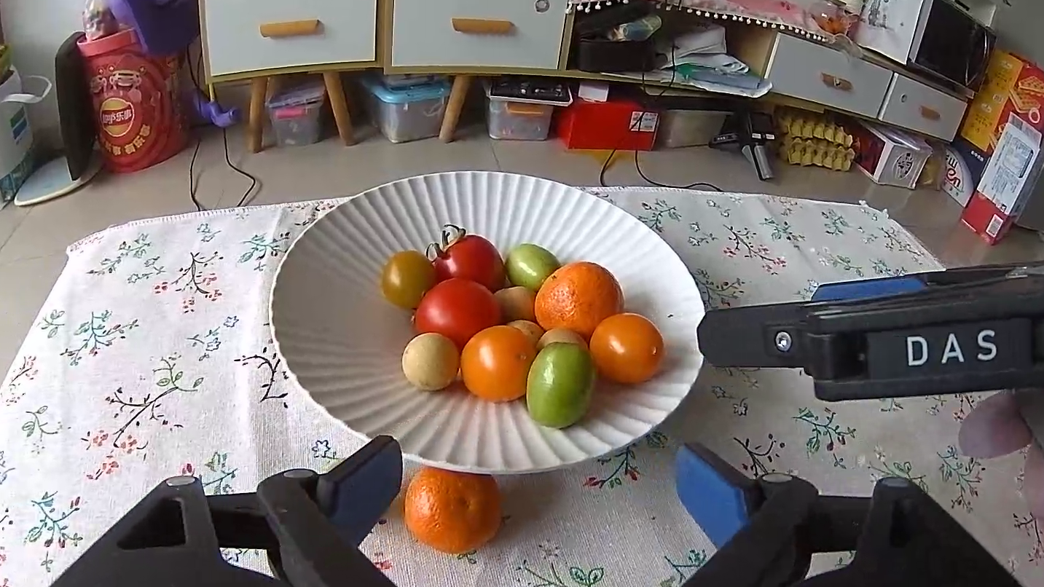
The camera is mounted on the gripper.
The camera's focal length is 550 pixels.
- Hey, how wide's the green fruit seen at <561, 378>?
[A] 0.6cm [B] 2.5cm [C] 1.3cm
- [B]
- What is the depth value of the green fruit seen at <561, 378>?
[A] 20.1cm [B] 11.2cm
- [A]
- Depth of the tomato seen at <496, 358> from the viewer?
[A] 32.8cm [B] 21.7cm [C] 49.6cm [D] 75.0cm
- [B]
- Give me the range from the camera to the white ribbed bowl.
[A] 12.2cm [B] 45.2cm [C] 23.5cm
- [C]
